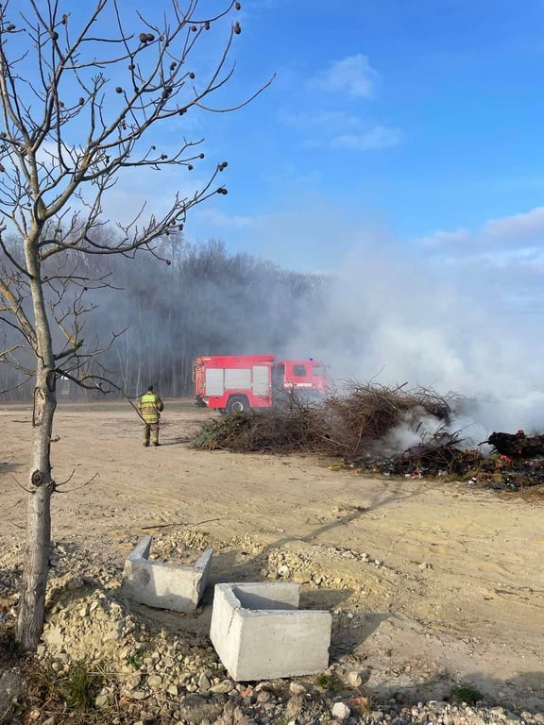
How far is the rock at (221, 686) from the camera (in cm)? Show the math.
Opposite edges: (210, 691), (233, 683)
True size ~ 13.7 cm
Size in the image = sqrt((233 - 210)**2 + (691 - 683)**2) = 24 px
Focal length ~ 560 px
Distance from the camera = focal length * true size / size in the image = 560 * 13.7 / 24 = 319.7 cm
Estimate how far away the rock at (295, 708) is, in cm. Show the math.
Opposite edges: (296, 694), (292, 721)
True size ~ 13.7 cm
Size in the image = sqrt((296 - 292)**2 + (721 - 694)**2) = 27 px
Distance from the camera = focal length * true size / size in the image = 560 * 13.7 / 27 = 284.1 cm
